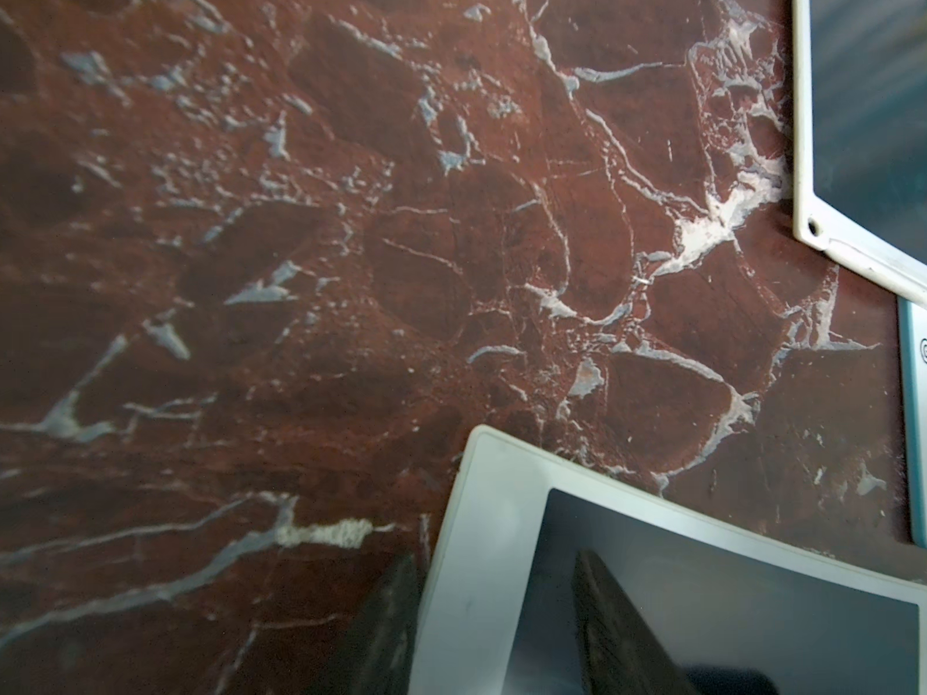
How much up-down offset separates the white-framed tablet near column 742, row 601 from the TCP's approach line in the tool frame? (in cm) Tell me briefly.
5cm down in the tool frame.
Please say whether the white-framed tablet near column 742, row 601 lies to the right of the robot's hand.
yes
